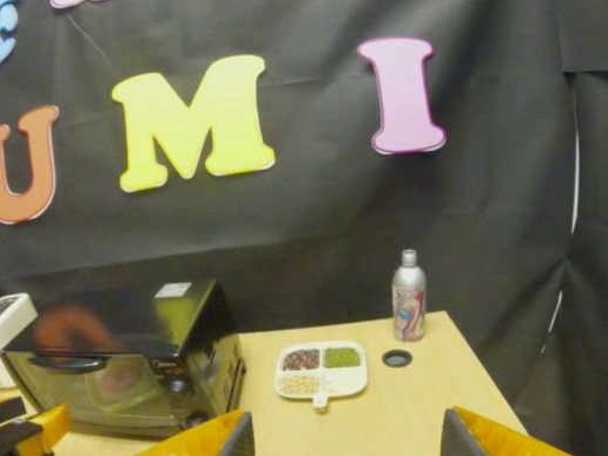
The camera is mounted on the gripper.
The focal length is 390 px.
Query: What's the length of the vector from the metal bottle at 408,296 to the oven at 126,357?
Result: approx 476 mm
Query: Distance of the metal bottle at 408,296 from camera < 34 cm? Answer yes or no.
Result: no
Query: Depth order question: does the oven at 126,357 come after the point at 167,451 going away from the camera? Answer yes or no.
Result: yes
